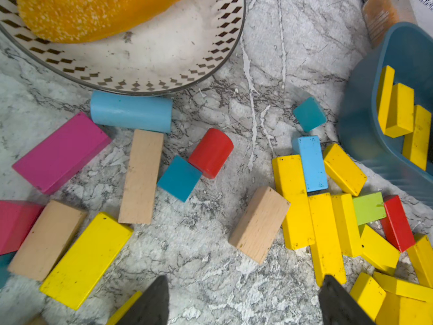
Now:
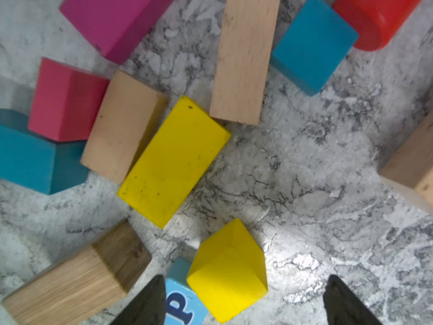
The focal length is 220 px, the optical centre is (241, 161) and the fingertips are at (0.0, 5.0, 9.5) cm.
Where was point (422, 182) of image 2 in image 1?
[239, 243]
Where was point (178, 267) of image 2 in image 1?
out of view
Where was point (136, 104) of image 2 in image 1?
[63, 221]
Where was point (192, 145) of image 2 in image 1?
[105, 242]
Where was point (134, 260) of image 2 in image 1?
out of view
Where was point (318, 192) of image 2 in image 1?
[194, 260]
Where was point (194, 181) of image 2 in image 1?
[105, 268]
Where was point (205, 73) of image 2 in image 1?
[115, 195]
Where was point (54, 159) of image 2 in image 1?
out of view
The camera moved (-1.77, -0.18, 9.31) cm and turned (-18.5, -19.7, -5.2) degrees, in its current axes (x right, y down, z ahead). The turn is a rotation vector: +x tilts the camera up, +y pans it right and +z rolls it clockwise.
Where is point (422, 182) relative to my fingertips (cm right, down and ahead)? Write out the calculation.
Match in image 1: (239, 243)
Lens distortion: small
Corrected for the turn = (239, 243) rotated by (18.5, 19.7, 5.2) degrees = (311, 173)
Parallax in x = 311 − 422 = -111 px
Pixels from centre = 311 − 241 = 70 px
Depth = (focal length × move right − pixels from centre × move ahead) ÷ parallax = (220 × (-1.77) − 70 × 9.31) ÷ (-111) = (-389.4 − 651.7) ÷ (-111) = -1041.1 ÷ (-111) = 9.4 cm
Right of the camera = (x − centre x) × depth ÷ focal length = (422 − 241) × 9.4 ÷ 220 = 7.7 cm
Down from the camera = (y − centre y) × depth ÷ focal length = (182 − 161) × 9.4 ÷ 220 = 0.9 cm
Offset = (right, down, depth) − fingertips = (7.7, 0.9, 9.4) − (0.0, 5.0, 9.5) = (7.7, -4.1, -0.1) cm
Is that point where the fingertips would close? no
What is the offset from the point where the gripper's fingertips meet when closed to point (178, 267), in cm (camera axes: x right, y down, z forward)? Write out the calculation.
Match in image 1: out of view, so can't triangulate
Estimated depth ≈ 12.5 cm
Right of the camera ≈ -3.6 cm
Down from the camera ≈ 5.7 cm
Offset = (right, down, depth) − fingertips = (-3.6, 5.7, 12.5) − (0.0, 5.0, 9.5) = (-3.6, 0.7, 3.0) cm
Is that point where the fingertips would close? no
